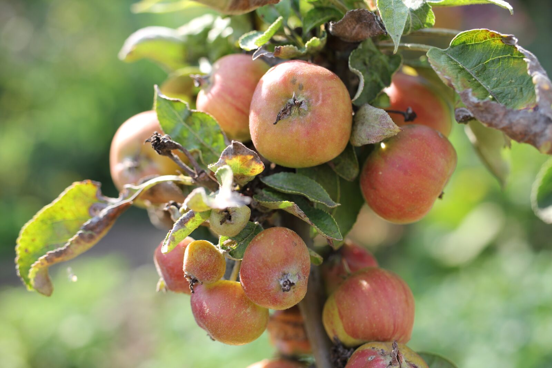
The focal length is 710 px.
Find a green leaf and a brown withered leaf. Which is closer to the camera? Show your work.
Green leaf: pixel (64, 231), depth ≈ 44.4 cm
Brown withered leaf: pixel (357, 26), depth ≈ 39.6 cm
Comparison: 39.6 < 44.4
Answer: brown withered leaf
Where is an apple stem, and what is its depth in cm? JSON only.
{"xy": [167, 150], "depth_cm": 40.0}
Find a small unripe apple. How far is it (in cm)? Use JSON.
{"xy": [299, 115], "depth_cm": 38.5}
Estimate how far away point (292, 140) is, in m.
0.384
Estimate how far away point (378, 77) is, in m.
0.418
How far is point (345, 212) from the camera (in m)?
0.438
